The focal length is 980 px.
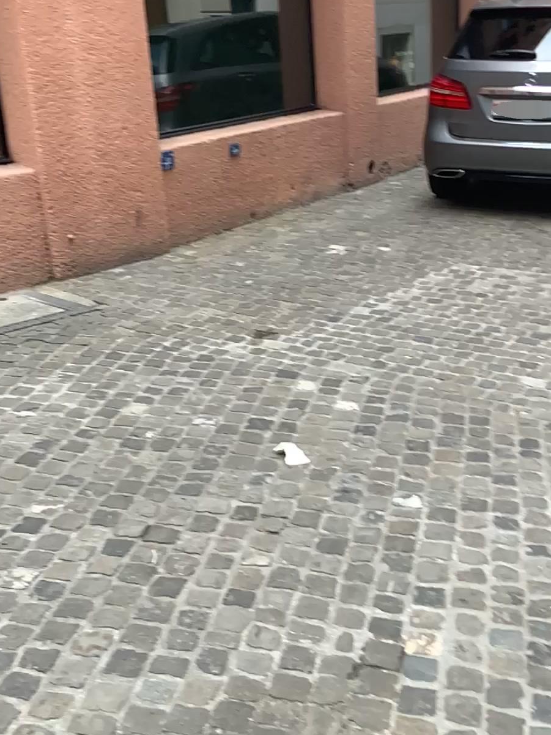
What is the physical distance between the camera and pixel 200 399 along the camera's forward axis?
3.92 meters

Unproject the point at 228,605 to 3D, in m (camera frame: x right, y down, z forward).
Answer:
(-0.13, 0.64, 2.62)

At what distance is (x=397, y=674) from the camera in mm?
2370

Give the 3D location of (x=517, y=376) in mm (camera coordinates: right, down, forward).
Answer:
(1039, 37, 4194)

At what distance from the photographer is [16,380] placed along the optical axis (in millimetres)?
4060

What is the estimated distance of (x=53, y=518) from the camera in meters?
3.02

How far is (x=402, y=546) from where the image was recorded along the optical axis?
2922mm

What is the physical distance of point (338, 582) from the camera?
2732mm

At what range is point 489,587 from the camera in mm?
2723

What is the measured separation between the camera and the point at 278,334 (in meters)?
4.65

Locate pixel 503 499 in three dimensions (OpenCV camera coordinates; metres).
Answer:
(0.75, 0.43, 3.19)

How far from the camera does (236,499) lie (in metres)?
3.16
